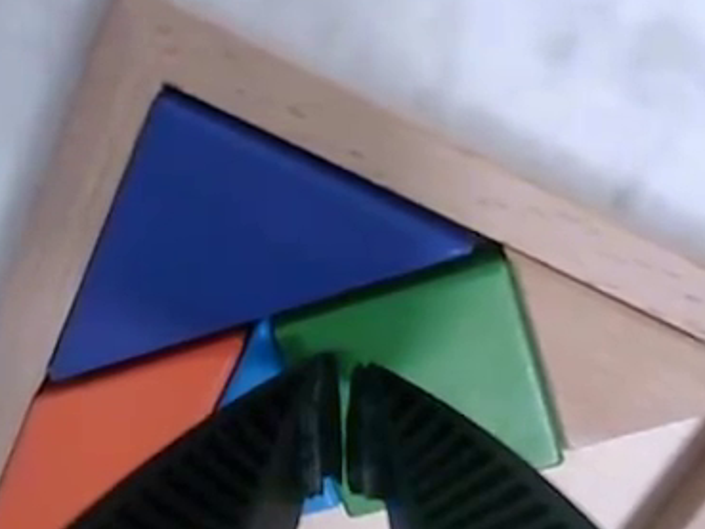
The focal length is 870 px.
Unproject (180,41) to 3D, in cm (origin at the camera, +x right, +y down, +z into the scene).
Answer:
(-2.3, -3.0, 11.7)

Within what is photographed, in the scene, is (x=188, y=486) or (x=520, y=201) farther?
(x=520, y=201)

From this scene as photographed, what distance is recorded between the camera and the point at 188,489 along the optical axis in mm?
100

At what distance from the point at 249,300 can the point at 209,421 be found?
2.4 cm

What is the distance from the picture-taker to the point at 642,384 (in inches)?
5.32

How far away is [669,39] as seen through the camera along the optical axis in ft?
0.41

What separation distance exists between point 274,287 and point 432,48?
0.138 feet

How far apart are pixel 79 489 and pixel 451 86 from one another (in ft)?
0.29

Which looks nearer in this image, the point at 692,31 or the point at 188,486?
the point at 188,486

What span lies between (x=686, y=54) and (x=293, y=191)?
0.198ft

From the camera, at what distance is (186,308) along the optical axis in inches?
5.14

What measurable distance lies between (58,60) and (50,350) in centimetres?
4.4

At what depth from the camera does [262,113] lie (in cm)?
12.0

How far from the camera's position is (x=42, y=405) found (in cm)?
13.7

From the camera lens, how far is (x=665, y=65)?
12.6 cm

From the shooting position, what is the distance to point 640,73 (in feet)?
0.42

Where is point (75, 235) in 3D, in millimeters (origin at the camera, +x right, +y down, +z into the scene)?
(-41, -4, 127)

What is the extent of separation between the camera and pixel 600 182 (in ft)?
0.43

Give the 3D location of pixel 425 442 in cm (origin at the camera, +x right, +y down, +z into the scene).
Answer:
(0.9, 2.2, 10.9)

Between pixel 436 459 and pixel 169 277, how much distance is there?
49 millimetres
